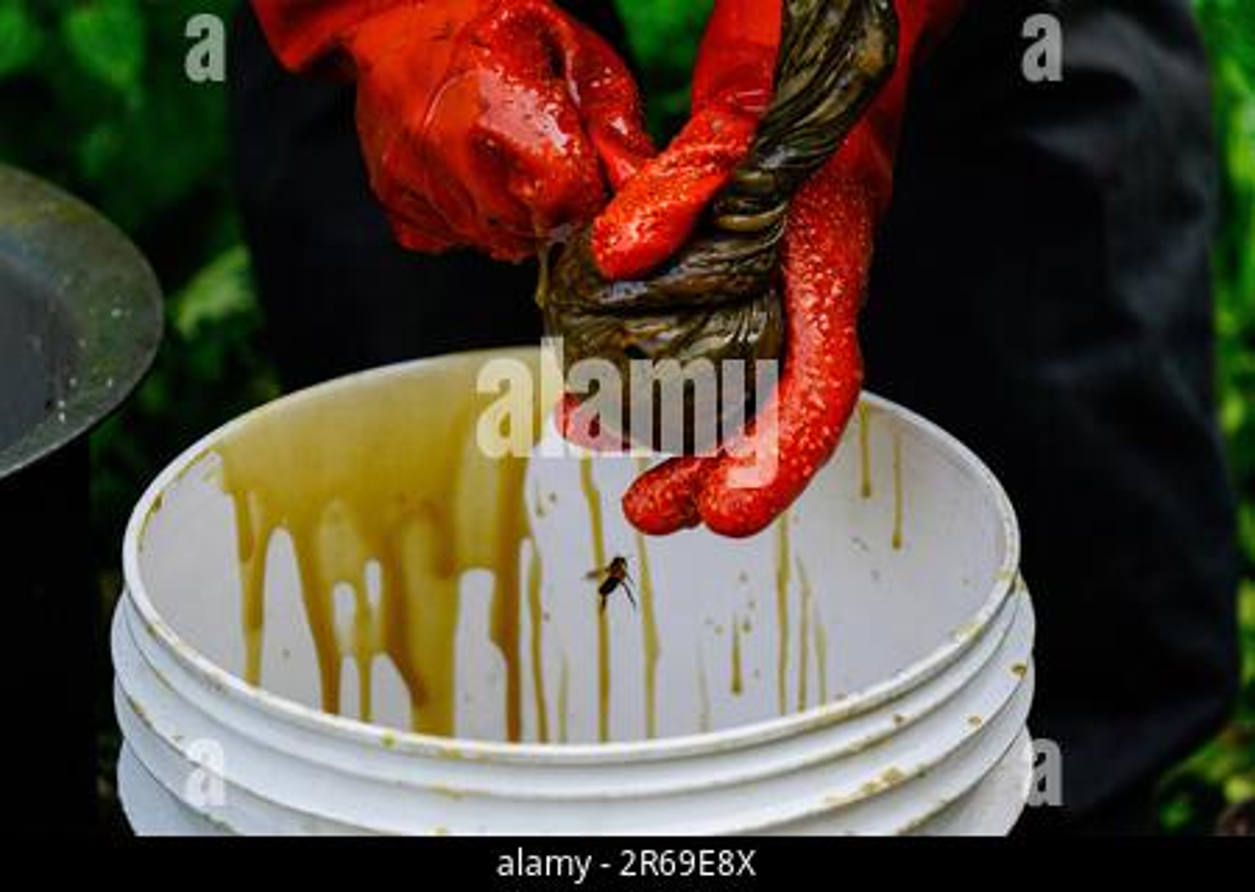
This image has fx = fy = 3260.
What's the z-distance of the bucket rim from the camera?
The depth is 38.3 inches.

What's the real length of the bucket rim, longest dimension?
Approximately 10.5 inches.

